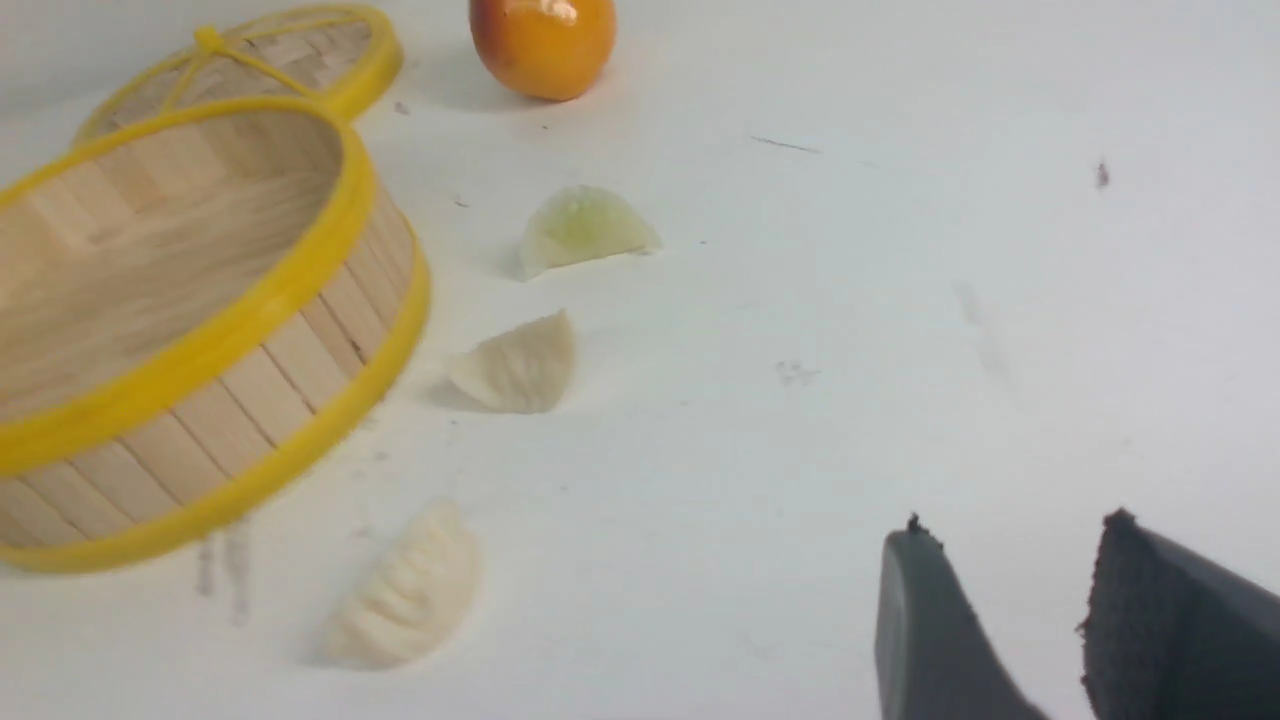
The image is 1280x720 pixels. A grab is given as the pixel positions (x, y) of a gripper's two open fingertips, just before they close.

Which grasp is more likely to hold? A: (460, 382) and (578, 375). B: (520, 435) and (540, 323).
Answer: B

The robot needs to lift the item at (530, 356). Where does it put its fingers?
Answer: [[429, 381], [614, 377]]

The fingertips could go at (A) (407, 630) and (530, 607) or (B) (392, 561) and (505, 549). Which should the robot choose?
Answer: B

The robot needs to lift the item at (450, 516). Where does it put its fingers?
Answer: [[376, 544], [481, 655]]

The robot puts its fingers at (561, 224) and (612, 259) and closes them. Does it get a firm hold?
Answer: Yes

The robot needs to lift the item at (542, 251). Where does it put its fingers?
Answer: [[500, 265], [672, 215]]

